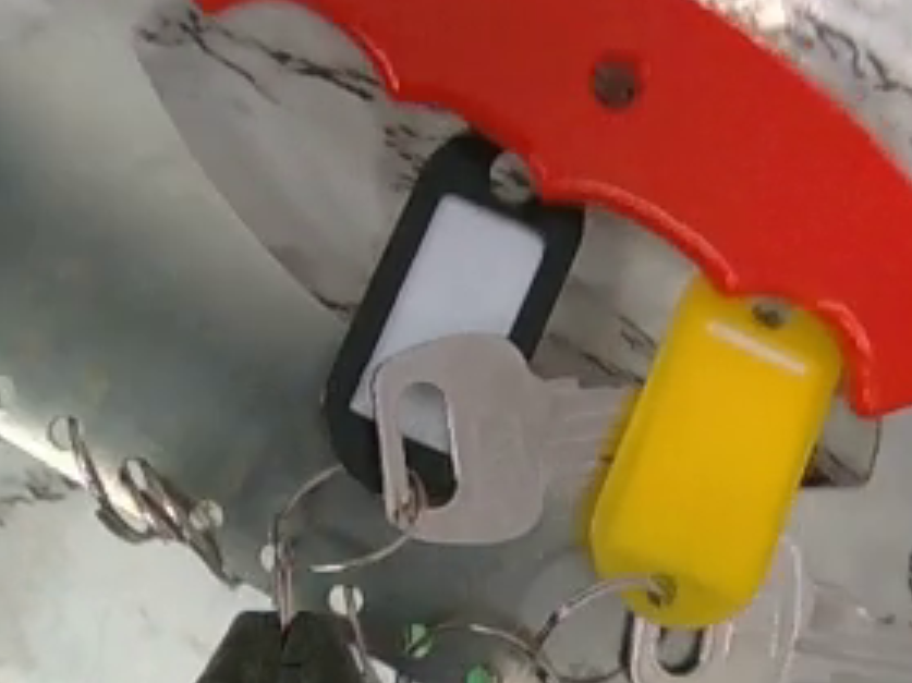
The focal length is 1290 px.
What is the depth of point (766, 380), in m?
0.153
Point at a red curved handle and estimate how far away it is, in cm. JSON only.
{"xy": [488, 11], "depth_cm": 14.8}
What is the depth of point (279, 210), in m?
0.192
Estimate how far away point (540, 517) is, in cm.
15.6
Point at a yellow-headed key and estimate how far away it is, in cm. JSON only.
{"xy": [694, 501], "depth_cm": 15.2}
